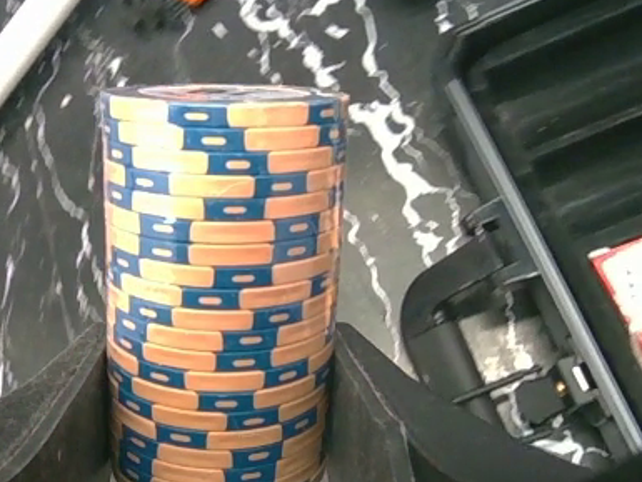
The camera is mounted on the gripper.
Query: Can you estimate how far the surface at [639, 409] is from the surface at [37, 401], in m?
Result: 0.236 m
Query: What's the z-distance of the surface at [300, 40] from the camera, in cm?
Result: 40.6 cm
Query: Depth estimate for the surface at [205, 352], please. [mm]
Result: 106 mm
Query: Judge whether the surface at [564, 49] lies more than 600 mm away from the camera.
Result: nope
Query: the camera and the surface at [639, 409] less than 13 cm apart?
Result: nope
